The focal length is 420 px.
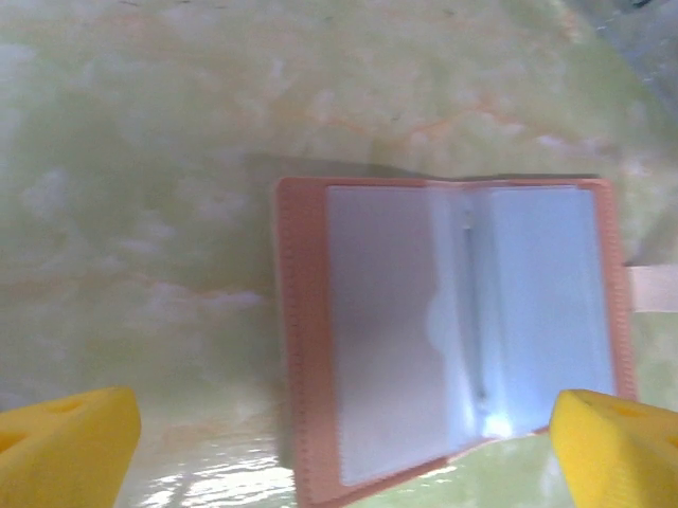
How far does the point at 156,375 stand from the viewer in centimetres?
13.1

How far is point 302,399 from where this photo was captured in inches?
5.14

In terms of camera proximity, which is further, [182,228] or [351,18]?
[351,18]

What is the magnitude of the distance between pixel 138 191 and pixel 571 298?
0.175 meters

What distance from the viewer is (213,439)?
0.443ft

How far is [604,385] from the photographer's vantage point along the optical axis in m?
0.183

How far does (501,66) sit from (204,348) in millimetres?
166

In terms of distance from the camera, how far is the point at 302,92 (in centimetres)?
15.0

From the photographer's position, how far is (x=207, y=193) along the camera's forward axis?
5.42 inches

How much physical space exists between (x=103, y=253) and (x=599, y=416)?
0.440 ft

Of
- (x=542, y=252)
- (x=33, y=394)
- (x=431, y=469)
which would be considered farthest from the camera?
(x=542, y=252)

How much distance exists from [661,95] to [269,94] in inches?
7.91

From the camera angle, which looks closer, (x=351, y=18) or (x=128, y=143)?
(x=128, y=143)

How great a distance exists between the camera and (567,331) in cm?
17.6

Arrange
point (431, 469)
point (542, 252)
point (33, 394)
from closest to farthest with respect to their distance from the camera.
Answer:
point (33, 394) < point (431, 469) < point (542, 252)

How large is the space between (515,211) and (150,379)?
0.146 m

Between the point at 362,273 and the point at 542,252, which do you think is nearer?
the point at 362,273

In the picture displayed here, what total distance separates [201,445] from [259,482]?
0.024 meters

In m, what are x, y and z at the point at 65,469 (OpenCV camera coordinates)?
(-0.047, 0.037, 0.070)

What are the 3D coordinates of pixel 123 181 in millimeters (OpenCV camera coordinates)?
(-68, -23, 130)

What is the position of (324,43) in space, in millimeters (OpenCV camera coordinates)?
(-5, -78, 153)

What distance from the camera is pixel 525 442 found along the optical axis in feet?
0.570

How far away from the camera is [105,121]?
0.129 m
